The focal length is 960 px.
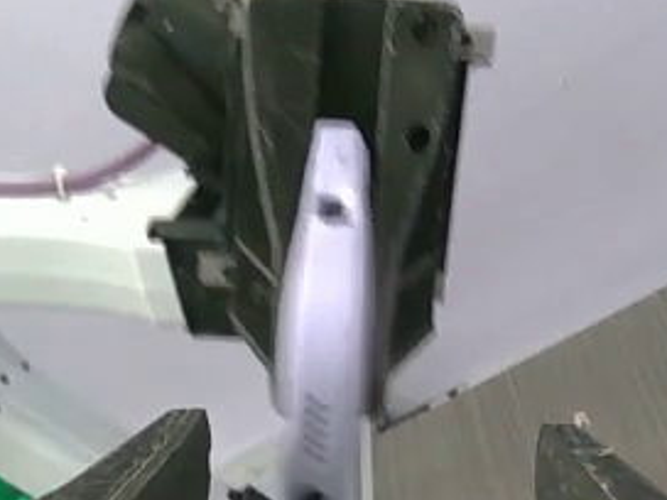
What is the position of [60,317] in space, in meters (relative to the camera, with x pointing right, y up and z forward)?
(-0.250, -0.063, 0.894)

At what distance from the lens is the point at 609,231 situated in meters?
0.832

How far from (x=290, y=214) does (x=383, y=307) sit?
36mm

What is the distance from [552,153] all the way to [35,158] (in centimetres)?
43.0

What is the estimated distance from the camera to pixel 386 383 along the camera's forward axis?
0.239 m

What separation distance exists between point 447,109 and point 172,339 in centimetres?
65.9

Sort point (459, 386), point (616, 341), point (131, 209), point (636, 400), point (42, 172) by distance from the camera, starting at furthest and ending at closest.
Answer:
point (459, 386) → point (42, 172) → point (616, 341) → point (636, 400) → point (131, 209)

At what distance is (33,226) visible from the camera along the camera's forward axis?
0.441 metres

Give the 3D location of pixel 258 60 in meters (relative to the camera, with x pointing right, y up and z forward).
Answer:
(-0.021, 0.053, 0.277)

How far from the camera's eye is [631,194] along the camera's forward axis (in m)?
0.816

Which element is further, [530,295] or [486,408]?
[530,295]

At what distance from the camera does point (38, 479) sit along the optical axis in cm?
54.2

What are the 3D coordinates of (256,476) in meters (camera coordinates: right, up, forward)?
(-0.072, -0.215, 0.899)

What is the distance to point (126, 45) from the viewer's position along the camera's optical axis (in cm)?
37.2

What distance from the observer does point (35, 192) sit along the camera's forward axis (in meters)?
0.462

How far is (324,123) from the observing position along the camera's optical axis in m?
0.283

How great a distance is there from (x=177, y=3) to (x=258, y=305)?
5.24 inches

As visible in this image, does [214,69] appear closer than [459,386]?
Yes

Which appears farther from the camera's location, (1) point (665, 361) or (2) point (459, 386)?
(2) point (459, 386)

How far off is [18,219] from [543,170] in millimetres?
486

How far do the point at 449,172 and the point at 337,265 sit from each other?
5.91 inches

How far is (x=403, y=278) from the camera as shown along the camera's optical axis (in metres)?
0.292

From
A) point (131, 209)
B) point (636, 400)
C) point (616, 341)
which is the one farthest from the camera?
point (616, 341)
